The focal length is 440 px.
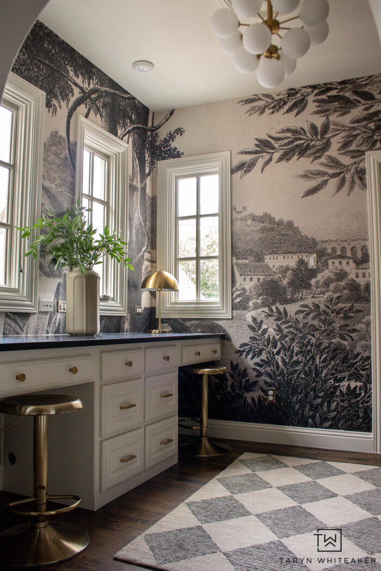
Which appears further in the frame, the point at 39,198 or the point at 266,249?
the point at 266,249

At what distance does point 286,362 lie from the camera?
3.43 meters

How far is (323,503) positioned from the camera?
7.22 feet

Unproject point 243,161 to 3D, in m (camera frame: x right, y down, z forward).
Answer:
(0.44, -1.04, 3.71)

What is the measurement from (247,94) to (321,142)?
0.77 m

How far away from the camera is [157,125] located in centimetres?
407

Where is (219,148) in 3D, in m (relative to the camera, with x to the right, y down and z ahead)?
(0.25, -1.18, 3.83)

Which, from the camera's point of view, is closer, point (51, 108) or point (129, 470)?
point (129, 470)

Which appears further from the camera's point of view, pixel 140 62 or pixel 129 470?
pixel 140 62

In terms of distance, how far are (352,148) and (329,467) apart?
2279 millimetres

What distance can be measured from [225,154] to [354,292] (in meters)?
1.56

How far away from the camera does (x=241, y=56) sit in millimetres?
2453

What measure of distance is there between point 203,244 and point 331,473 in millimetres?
2060

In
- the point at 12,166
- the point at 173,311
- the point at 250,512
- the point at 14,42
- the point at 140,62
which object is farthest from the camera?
the point at 173,311

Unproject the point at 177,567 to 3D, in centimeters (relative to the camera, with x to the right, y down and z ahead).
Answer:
(-5, 102, 160)

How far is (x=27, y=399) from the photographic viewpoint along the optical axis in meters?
1.81

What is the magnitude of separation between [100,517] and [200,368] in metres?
1.31

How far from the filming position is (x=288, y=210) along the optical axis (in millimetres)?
3525

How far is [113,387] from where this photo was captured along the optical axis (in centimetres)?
225

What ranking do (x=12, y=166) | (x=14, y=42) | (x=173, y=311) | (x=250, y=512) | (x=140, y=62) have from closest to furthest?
(x=14, y=42) → (x=250, y=512) → (x=12, y=166) → (x=140, y=62) → (x=173, y=311)

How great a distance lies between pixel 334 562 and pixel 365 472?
1.20 m

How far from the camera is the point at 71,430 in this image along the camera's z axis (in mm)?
2160

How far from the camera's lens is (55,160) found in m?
2.81
